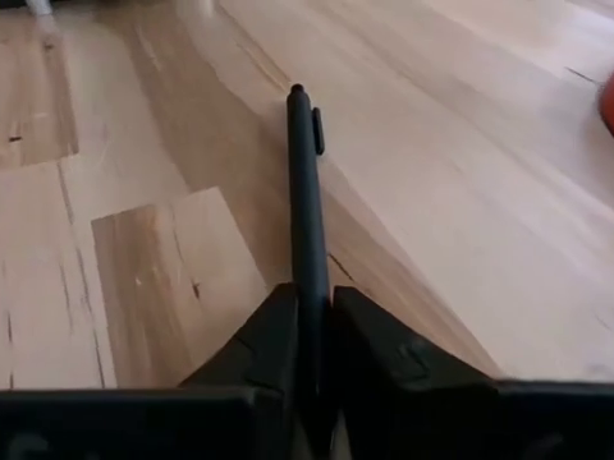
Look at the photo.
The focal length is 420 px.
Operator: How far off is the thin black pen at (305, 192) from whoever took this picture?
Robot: 12.9 cm.
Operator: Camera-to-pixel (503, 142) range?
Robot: 17.2 cm.
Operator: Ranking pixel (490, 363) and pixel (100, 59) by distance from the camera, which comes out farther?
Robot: Pixel (100, 59).
